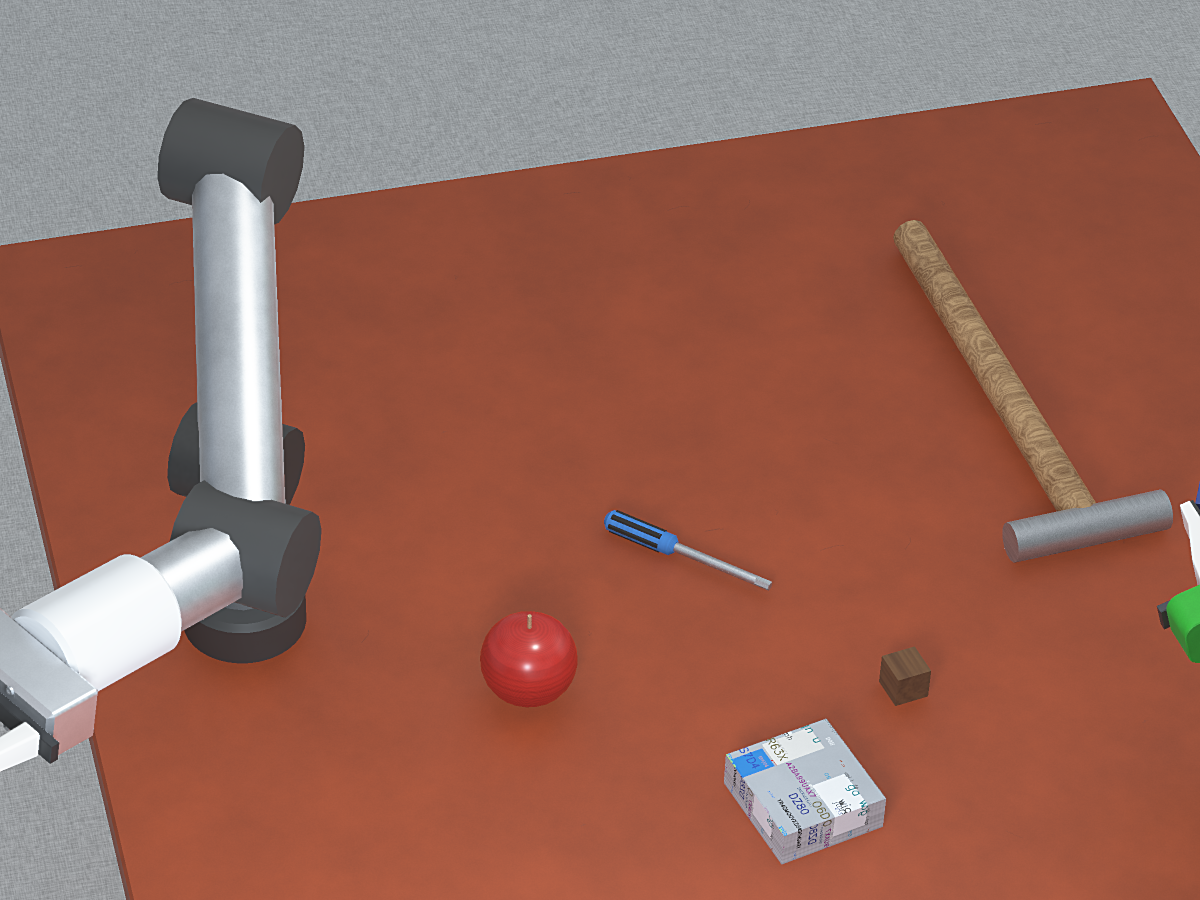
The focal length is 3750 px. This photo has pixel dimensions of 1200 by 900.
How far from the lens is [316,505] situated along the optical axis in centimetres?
247.3

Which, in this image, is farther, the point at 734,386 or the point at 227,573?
the point at 734,386

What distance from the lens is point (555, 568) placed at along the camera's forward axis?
2435mm

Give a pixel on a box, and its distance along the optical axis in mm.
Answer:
[804, 791], 2260 mm

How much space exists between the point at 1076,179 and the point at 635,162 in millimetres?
324

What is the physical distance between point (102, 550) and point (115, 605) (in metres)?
0.484

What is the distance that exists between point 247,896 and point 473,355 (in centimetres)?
50.7

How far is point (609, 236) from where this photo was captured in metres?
2.688

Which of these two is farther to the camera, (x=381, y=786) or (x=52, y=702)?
(x=381, y=786)

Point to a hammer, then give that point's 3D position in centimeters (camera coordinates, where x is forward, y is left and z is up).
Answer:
(1026, 425), at (251.5, -28.6, 1.6)

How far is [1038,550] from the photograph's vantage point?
2439 mm

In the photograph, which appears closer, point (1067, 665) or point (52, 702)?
point (52, 702)

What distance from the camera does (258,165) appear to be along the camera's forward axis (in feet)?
6.949

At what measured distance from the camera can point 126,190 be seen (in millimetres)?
4151

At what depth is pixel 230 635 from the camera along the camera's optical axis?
234.2 cm

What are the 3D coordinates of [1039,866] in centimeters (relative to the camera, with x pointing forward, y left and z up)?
(225.7, -26.5, -25.1)

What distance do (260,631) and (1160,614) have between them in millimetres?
556

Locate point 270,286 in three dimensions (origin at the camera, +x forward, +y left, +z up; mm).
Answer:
(2106, 185, 92)

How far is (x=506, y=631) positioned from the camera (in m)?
2.317
